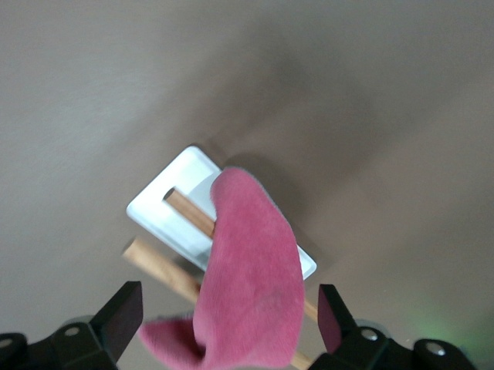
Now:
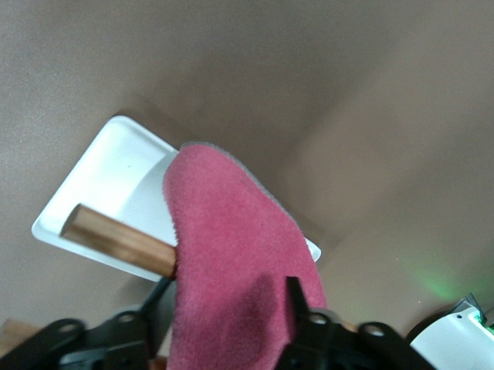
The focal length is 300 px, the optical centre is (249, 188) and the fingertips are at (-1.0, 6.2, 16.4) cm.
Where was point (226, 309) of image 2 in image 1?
[238, 261]
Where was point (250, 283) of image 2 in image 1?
[254, 252]
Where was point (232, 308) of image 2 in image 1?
[244, 262]
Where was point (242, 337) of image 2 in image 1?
[245, 281]
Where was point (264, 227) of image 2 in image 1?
[268, 223]
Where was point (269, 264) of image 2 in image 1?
[268, 245]
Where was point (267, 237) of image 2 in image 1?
[269, 229]
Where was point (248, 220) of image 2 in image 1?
[259, 217]
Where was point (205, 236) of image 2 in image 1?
[232, 218]
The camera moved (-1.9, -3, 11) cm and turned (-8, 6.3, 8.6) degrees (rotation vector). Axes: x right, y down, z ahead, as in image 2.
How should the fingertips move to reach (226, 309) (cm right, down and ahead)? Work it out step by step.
Match in image 1: (238, 261)
Lens distortion: small
With the camera's turn undone = (238, 261) rotated by (8, -6.3, -8.6) degrees = (213, 222)
Disparity in y = 222 - 309 = -87 px
Pixels from centre = 222 - 188 = 34 px
Depth = (focal length * move down - pixels from centre * move ahead) / disparity = (300 * (-3) - 34 * 11) / (-87) = (-900 - 374) / (-87) = -1274 / (-87) = 14.6 cm
Right of the camera = (x - centre x) * depth / focal length = (226 - 249) * 14.6 / 300 = -1.1 cm
Down from the camera = (y - centre y) * depth / focal length = (309 - 188) * 14.6 / 300 = 5.9 cm
From the fingertips = (right, down, depth) - fingertips = (-1.1, 5.9, 14.6) - (-1.0, 6.2, 16.4) = (-0.1, -0.3, -1.8) cm
Would the fingertips close on that exact spot? yes
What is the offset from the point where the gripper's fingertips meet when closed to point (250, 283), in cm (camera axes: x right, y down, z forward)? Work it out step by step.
Match in image 1: (254, 252)
Lens distortion: small
With the camera's turn undone = (254, 252) rotated by (8, -6.3, -8.6) degrees = (227, 210)
Disparity in y = 210 - 283 = -73 px
Pixels from centre = 210 - 188 = 22 px
Depth = (focal length * move down - pixels from centre * move ahead) / disparity = (300 * (-3) - 22 * 11) / (-73) = (-900 - 242) / (-73) = -1142 / (-73) = 15.6 cm
Right of the camera = (x - centre x) * depth / focal length = (250 - 249) * 15.6 / 300 = 0.1 cm
Down from the camera = (y - centre y) * depth / focal length = (283 - 188) * 15.6 / 300 = 4.9 cm
From the fingertips = (right, down, depth) - fingertips = (0.1, 4.9, 15.6) - (-1.0, 6.2, 16.4) = (1.1, -1.3, -0.8) cm
Would the fingertips close on that exact spot? maybe
